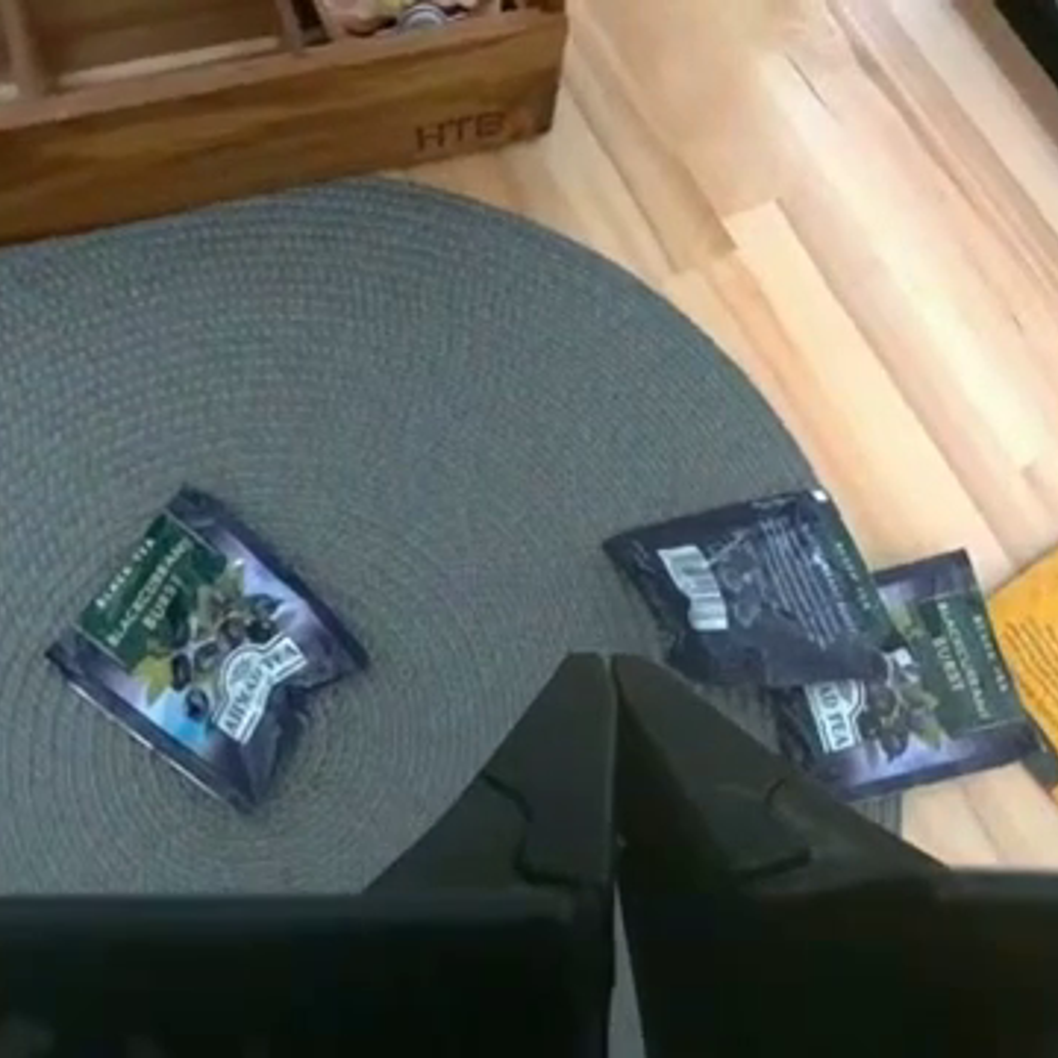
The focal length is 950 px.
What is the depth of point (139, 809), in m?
0.259
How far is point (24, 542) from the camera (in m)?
0.277
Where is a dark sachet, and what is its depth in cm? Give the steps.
Position in the image: (207, 648)
Edge pixels: (117, 571), (302, 721)
Apparent span = √((302 - 117)² + (721 - 571)²) = 238 px
True span ≈ 6.9 cm
Distance from the camera = focal length × true span / apparent span = 950 × 6.9 / 238 = 27.5 cm
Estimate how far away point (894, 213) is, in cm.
34.4
